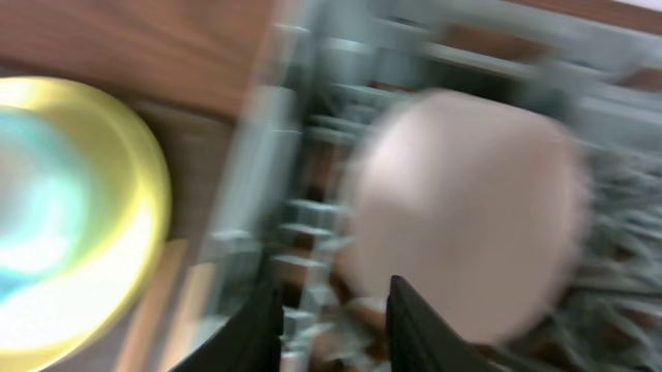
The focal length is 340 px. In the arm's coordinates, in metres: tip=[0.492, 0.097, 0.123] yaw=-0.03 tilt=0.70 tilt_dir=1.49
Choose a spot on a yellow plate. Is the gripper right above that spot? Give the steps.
Yellow plate: at (60, 311)
Going straight down, the gripper lands at: (320, 290)
Offset right in the image: about -0.158 m
Offset up in the image: about -0.013 m
Image right, in the arm's axes = (cos(yaw), sin(yaw)) = (cos(-0.03), sin(-0.03)) = (1.000, -0.030)
Image up, in the arm's axes = (-sin(yaw), cos(yaw)) = (0.030, 1.000)
Move = offset right * image right + offset up * image up = -0.158 * (1.000, -0.030) + (-0.013) * (0.030, 1.000) = (-0.158, -0.008) m
Goal = tip + move = (0.492, 0.097) + (-0.158, -0.008) = (0.334, 0.089) m
Distance to move = sqrt((-0.158)^2 + (-0.008)^2) = 0.158 m
Lined up (within 0.02 m)? 0.158 >= 0.02, so no
